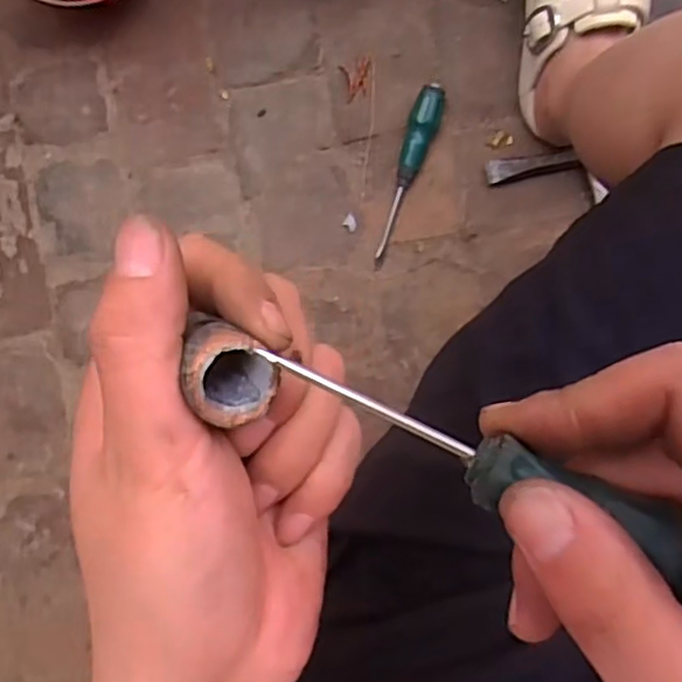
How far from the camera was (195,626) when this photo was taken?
169 mm

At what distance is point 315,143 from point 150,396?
2.113 ft

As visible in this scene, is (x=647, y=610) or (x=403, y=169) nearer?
(x=647, y=610)

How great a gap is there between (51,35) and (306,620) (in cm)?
80.0

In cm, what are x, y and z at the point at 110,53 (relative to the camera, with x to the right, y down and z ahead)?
(-25.3, -31.6, 79.6)

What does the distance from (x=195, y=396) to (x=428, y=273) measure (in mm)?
603

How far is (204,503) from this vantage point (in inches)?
6.64

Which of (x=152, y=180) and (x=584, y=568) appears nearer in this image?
(x=584, y=568)

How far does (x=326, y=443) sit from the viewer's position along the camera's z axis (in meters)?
0.201

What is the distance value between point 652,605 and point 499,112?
0.674 meters

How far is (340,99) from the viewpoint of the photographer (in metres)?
0.764

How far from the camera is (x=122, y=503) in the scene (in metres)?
0.169

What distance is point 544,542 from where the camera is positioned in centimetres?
14.8

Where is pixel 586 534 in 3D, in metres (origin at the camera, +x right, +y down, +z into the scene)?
(0.049, 0.038, 0.144)

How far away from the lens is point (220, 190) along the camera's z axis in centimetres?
78.1

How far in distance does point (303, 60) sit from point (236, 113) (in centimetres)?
9.0

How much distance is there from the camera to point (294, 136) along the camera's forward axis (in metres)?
0.771

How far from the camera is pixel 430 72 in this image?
745mm

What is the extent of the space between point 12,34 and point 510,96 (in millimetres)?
555

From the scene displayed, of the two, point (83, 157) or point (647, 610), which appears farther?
point (83, 157)

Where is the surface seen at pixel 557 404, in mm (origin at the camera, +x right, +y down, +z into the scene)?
(47, 14, 159)
